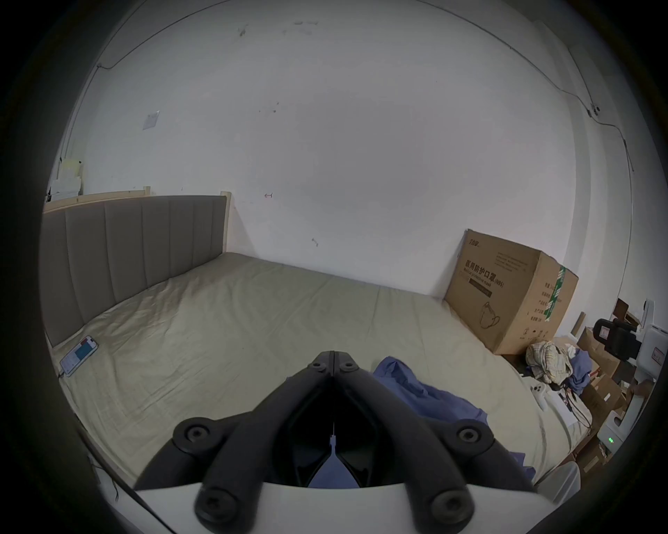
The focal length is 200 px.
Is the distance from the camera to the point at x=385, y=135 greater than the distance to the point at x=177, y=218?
Yep
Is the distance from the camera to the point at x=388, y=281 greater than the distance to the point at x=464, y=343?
Yep
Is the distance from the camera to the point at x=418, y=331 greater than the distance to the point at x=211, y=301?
Yep
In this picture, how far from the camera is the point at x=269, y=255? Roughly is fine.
1200 mm
